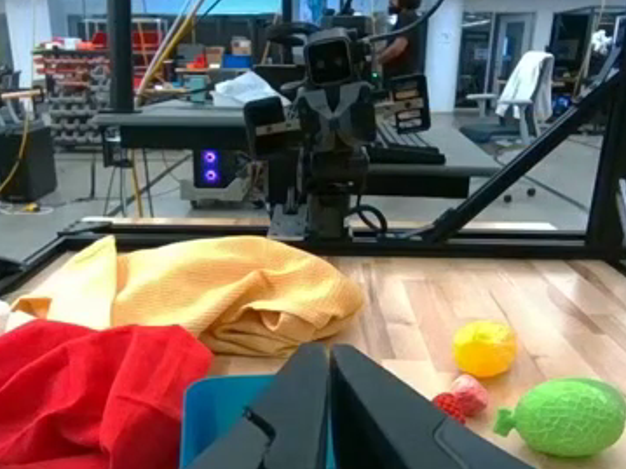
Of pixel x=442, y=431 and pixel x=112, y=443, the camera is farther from pixel x=112, y=443.
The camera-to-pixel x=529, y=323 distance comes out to 73.2 cm.
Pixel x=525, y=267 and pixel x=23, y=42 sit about 560.3 cm from each other.
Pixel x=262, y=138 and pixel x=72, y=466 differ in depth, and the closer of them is pixel x=72, y=466.
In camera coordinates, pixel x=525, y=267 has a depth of 97.1 cm.
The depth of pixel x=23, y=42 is 525.5 cm.
